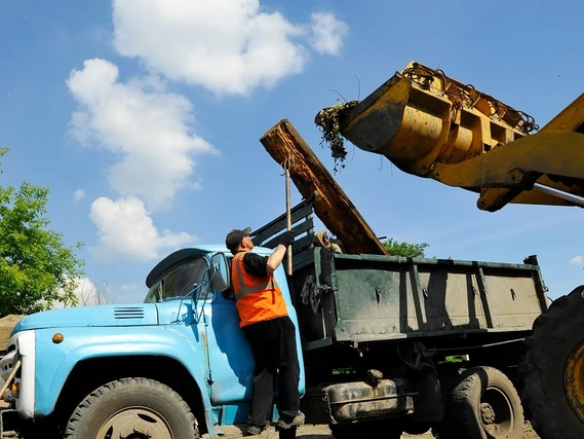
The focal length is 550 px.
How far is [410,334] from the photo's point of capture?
6.00 m

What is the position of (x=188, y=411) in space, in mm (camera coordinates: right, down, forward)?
(-861, 1594, 4460)

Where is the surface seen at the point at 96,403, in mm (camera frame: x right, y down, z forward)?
(-1522, 1435, 4138)

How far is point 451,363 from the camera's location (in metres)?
6.75

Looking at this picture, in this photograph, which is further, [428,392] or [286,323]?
[428,392]

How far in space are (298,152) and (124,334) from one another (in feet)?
10.3

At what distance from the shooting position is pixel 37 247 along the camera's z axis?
1469 cm

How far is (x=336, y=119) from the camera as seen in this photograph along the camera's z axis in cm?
637

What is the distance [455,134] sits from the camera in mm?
5952

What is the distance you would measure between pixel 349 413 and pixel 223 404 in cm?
130

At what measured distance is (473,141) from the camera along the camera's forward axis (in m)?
6.08

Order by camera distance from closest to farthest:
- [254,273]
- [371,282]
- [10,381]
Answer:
[10,381], [254,273], [371,282]

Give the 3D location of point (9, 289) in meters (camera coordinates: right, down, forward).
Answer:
(-7.04, 1.74, 13.19)

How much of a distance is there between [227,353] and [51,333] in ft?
5.04

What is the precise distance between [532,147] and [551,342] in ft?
5.90

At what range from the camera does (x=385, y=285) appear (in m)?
5.98

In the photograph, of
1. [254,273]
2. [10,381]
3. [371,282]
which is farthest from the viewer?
[371,282]

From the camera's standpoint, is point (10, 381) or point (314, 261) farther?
point (314, 261)

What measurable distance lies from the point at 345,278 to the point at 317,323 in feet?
1.81

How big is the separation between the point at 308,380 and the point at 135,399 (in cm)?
235

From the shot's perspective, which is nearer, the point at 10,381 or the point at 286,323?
the point at 10,381

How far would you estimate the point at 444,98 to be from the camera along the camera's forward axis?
583cm

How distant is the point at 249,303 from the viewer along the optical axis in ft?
16.4
